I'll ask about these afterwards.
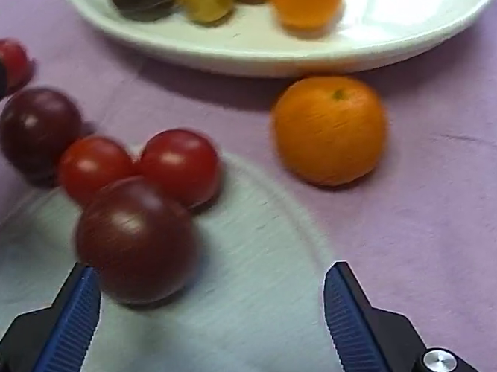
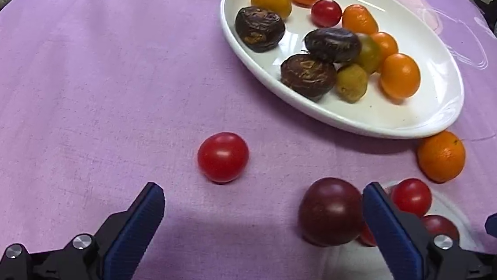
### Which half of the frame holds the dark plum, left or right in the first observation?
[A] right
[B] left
[B] left

